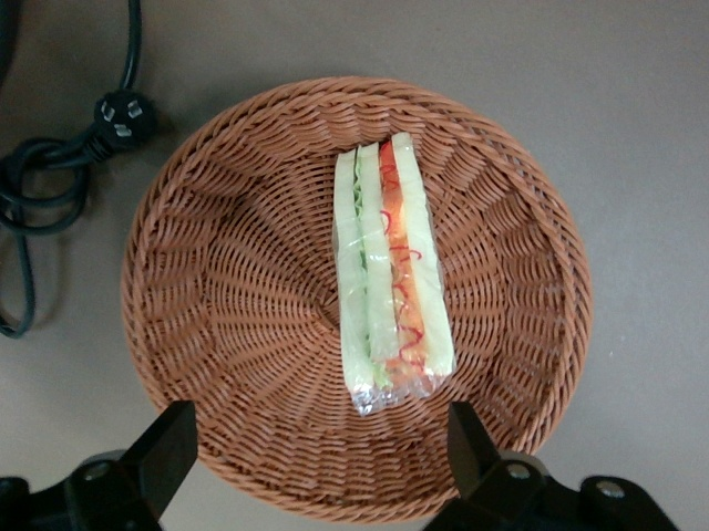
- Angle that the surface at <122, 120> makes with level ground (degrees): 39°
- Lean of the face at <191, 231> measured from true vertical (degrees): 28°
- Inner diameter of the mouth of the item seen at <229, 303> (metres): 0.273 metres
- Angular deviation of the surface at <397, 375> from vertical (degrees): 84°
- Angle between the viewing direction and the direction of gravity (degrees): 14°
